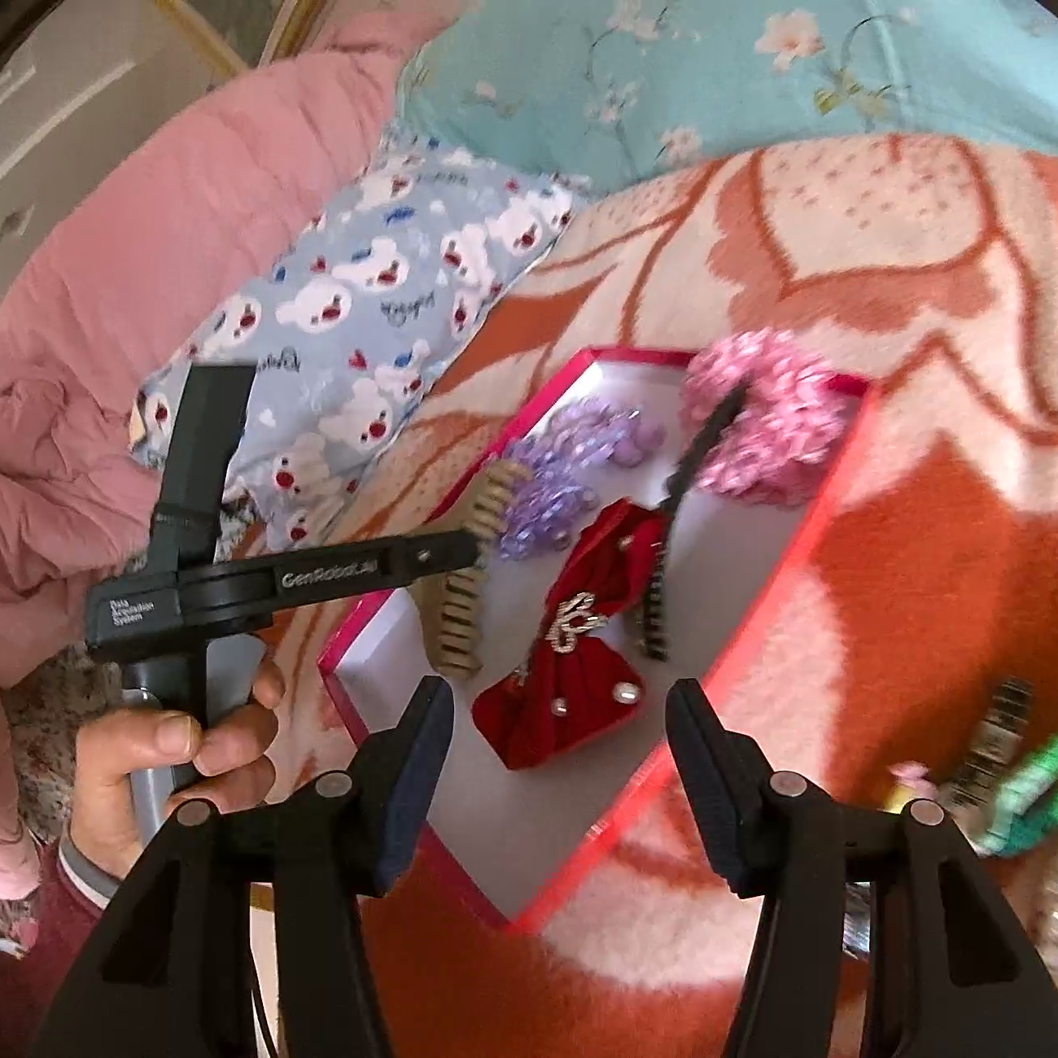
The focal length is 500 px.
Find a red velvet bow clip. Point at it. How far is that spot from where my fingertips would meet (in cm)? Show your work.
Where the fingertips would meet: at (558, 696), depth ≈ 12.9 cm
Red velvet bow clip: at (574, 688), depth ≈ 19.4 cm
Ahead = object depth - fingertip depth = 19.4 - 12.9 = 6.5 cm
Right of the fingertips ≈ 0.7 cm
Down from the fingertips ≈ 1.5 cm
Total distance = √(ahead² + right² + down²) = √(6.5² + 0.7² + 1.5²) = 6.7 cm
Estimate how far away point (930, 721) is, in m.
0.14
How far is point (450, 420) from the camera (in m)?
0.44
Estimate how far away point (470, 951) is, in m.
0.17
